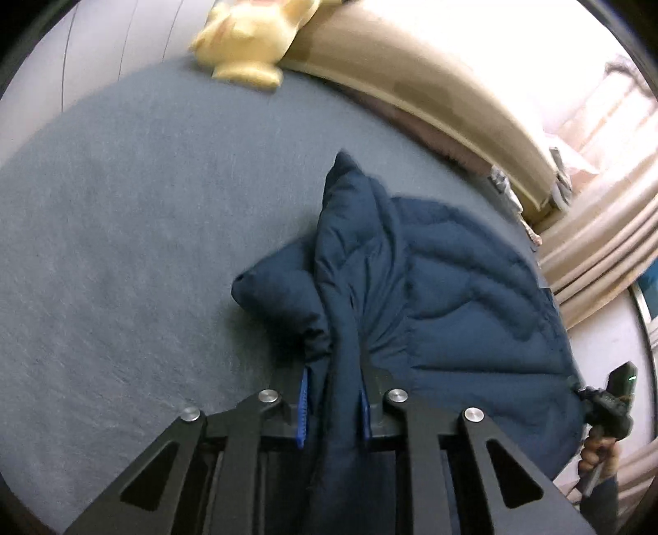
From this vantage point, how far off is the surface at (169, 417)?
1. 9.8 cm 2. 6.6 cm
1
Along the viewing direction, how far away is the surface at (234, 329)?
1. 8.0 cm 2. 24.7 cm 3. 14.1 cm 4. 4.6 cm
3
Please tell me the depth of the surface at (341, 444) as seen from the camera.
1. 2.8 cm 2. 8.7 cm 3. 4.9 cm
2
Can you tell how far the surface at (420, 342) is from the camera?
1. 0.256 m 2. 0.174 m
2
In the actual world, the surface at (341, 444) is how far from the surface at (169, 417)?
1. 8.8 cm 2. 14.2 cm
1
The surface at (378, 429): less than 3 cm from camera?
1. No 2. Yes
1
